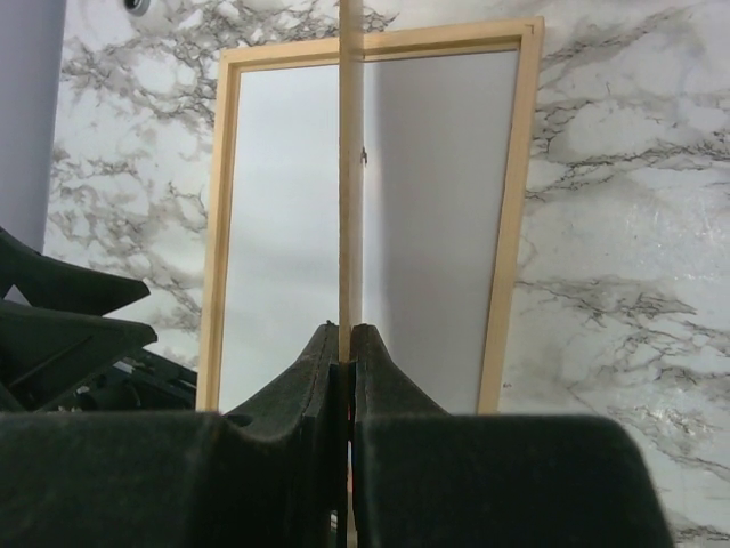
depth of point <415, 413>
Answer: about 7.6 cm
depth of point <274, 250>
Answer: about 49.4 cm
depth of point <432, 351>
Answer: about 42.4 cm
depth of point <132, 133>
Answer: about 58.0 cm
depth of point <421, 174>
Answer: about 42.1 cm
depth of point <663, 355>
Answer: about 34.5 cm
